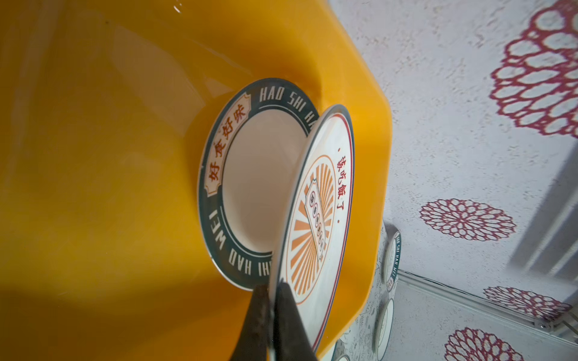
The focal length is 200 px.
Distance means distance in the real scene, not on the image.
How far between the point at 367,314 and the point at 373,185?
0.43m

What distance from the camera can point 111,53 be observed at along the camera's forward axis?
0.11 metres

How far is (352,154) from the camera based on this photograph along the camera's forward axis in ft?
0.65

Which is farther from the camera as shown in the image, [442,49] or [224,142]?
[442,49]

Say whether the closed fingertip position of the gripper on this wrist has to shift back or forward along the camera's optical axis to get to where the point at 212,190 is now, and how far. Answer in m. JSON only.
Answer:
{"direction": "forward", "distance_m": 0.048}

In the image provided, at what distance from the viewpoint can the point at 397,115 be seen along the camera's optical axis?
14.85 inches

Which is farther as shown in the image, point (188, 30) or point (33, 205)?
point (188, 30)

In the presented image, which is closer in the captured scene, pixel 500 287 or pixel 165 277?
pixel 165 277

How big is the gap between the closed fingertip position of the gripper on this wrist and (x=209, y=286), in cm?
9.5

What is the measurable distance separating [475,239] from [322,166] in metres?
0.64

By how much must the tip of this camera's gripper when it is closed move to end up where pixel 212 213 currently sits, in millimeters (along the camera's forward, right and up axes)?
(49, -41, 28)

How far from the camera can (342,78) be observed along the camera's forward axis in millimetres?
196

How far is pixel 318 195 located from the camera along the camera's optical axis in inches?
6.03

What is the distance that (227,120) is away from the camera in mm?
142

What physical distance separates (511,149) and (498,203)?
14.9 cm

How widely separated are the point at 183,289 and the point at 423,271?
963mm

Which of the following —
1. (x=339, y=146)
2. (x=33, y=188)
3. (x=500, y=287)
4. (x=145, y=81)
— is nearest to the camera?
(x=33, y=188)

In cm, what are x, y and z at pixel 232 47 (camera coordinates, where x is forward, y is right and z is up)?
(15.5, -3.0, 9.5)

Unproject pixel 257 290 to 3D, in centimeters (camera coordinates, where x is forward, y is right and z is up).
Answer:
(8.6, -0.6, -4.5)

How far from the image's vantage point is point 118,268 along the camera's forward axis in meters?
0.12

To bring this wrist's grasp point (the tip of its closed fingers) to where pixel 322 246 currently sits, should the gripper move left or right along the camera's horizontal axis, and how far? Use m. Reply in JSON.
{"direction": "right", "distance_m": 0.043}

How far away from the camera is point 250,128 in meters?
0.17

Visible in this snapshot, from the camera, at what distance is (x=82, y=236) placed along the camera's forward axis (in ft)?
0.35

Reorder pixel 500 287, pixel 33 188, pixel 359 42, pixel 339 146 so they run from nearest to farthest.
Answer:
1. pixel 33 188
2. pixel 339 146
3. pixel 359 42
4. pixel 500 287

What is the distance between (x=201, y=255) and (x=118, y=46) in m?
0.14

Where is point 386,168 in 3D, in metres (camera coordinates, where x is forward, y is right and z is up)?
(0.275, 0.157, 0.013)
